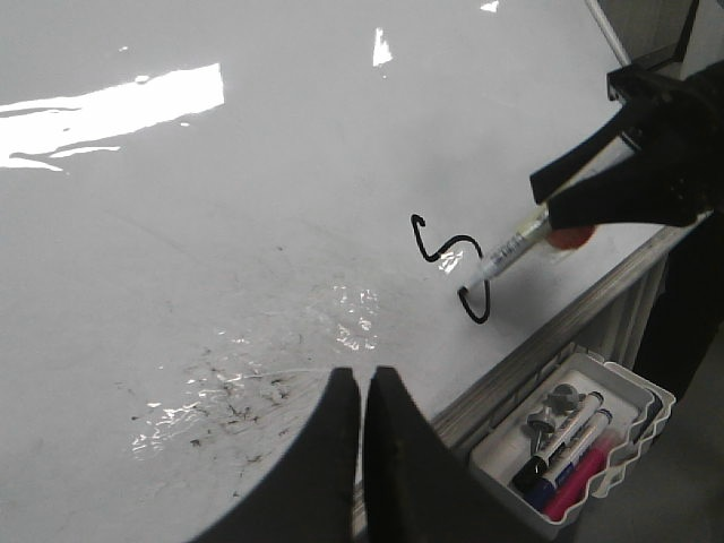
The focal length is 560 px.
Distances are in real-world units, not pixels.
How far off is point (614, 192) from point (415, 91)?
154mm

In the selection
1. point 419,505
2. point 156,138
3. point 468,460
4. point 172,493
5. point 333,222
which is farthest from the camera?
point 468,460

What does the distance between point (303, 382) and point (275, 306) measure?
4.1 cm

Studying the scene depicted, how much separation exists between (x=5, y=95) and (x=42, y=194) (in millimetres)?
45

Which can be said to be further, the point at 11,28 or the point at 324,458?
the point at 11,28

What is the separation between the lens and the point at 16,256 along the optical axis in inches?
8.86

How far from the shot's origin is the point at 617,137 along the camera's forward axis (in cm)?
29.5

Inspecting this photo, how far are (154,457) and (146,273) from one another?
78 millimetres

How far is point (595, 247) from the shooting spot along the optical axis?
0.44 m

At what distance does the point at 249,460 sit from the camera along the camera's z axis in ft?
0.83

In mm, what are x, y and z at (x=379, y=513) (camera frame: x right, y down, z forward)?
(2, 37, 79)

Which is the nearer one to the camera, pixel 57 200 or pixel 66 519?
pixel 66 519

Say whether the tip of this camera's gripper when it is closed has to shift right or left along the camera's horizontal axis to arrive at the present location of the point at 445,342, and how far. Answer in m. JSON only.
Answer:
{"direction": "right", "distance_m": 0.050}

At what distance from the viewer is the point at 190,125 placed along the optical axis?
283 mm

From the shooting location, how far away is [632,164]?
28.2cm

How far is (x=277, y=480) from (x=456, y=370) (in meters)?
0.27

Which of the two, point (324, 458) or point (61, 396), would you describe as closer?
point (324, 458)

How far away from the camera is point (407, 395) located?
99 millimetres

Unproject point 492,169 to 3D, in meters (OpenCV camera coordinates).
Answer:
(0.094, -0.057, 0.403)

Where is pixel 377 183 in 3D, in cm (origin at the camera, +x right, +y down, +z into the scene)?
(0.9, -4.0, 34.0)

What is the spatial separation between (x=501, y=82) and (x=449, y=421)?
0.27 m

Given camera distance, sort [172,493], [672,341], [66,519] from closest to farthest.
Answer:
1. [66,519]
2. [172,493]
3. [672,341]

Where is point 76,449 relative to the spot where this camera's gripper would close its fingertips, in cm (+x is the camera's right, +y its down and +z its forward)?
(-11.0, 4.4, 10.1)

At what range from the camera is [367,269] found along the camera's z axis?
1.043ft

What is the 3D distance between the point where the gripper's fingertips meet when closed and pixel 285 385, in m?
0.16

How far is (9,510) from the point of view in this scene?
20.1 centimetres

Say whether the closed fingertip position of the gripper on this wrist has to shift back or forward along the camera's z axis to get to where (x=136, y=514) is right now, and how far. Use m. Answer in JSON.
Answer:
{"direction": "forward", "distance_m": 0.106}
